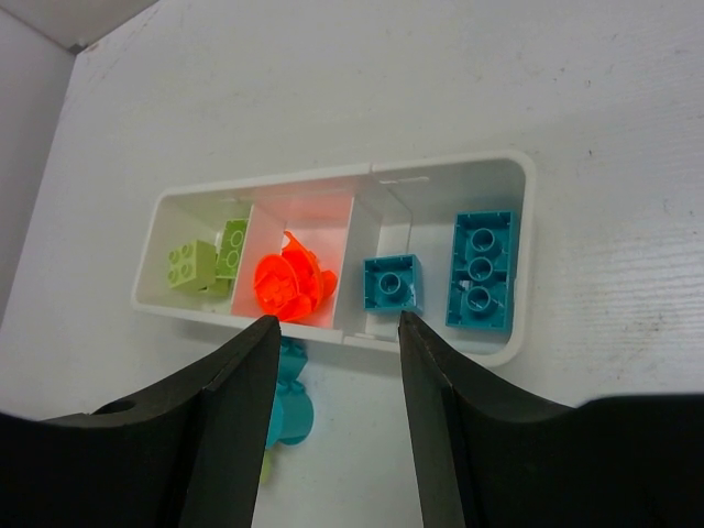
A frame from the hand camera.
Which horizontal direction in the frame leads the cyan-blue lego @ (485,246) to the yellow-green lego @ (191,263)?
left
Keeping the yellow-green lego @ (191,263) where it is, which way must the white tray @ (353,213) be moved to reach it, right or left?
left
